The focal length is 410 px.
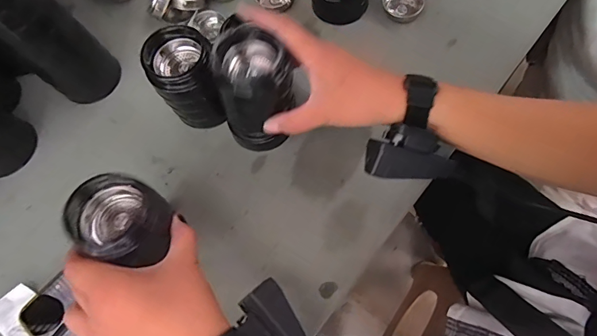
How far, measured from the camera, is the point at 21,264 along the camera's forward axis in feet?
1.339

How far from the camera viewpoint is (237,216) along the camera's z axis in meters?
0.399

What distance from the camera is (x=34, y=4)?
1.197ft

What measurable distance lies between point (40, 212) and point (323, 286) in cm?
28.4

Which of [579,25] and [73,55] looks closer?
[73,55]

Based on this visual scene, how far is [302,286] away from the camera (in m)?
0.366

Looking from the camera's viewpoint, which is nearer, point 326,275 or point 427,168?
point 427,168

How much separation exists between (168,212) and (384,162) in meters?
0.179

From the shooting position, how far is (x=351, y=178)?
0.397 m

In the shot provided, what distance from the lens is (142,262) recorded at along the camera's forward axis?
318 millimetres

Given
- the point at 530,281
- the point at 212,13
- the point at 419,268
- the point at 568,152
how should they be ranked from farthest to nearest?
the point at 419,268 → the point at 212,13 → the point at 530,281 → the point at 568,152

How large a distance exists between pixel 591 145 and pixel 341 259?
9.01 inches

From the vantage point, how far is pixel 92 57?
0.429 m

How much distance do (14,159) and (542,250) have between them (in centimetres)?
54.5

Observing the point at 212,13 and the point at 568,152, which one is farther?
the point at 212,13

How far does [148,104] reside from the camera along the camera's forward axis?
0.451 metres

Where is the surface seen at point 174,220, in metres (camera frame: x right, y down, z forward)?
(-0.098, 0.041, 0.342)

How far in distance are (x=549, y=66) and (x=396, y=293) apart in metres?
0.611

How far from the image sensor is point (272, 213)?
1.296 ft

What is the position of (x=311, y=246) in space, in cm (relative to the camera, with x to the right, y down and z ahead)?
(1.3, 7.1, 37.9)

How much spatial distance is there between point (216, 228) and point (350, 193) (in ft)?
0.424

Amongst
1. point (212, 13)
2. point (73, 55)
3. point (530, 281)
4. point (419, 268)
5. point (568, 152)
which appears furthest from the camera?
point (419, 268)

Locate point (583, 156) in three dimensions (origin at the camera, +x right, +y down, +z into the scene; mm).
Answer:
(230, -9, 311)
